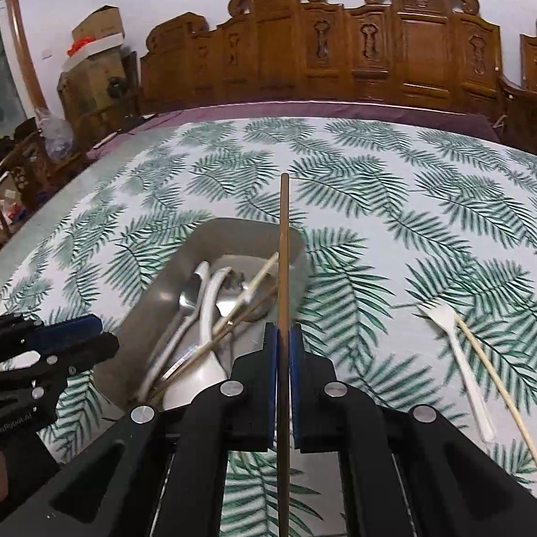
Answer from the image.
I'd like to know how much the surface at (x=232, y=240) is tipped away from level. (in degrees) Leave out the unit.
87
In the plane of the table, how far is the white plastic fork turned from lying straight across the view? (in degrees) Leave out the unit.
78
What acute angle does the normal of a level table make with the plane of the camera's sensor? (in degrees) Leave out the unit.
46
